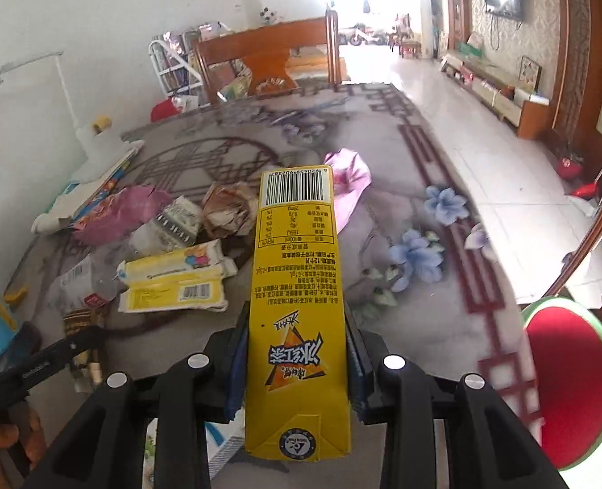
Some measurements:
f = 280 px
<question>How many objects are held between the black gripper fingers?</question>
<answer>There is one object held between the gripper fingers.</answer>
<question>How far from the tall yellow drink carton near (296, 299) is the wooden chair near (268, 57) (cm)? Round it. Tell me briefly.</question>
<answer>Roughly 76 cm in a straight line.</answer>
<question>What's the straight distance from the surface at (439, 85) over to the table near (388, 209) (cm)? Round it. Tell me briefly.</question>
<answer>~332 cm</answer>
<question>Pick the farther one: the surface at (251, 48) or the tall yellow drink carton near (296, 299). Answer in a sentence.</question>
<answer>The farther one is the surface at (251, 48).</answer>
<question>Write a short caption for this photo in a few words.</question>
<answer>Gripper holding a yellow carton</answer>
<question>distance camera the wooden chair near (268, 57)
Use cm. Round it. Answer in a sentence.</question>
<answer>I'd say 63 cm.</answer>
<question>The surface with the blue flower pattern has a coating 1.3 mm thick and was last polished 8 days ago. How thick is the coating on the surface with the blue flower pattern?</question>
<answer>The coating is 1.3 mm thick.</answer>
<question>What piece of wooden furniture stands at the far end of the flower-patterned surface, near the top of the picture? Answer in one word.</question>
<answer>Chair</answer>
